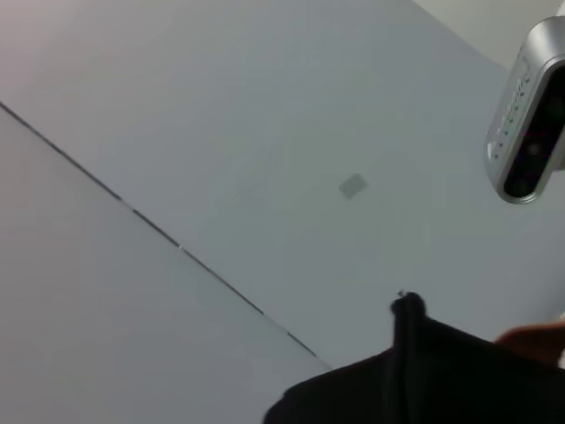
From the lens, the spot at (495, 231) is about 801 mm away.
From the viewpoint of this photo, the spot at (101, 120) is 854 mm away.
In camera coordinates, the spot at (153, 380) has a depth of 744 mm.
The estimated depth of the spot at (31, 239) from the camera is 771 mm.
